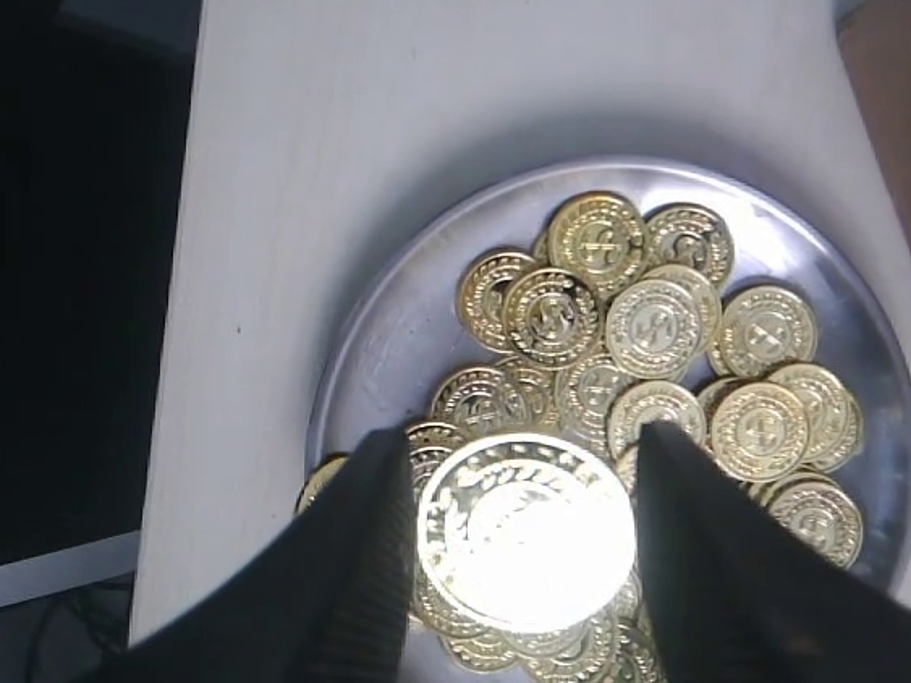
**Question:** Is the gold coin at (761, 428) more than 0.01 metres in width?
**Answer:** Yes.

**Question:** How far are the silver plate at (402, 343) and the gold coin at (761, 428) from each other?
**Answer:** 0.124 metres.

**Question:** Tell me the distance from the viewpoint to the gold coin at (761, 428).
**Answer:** 0.270 metres.

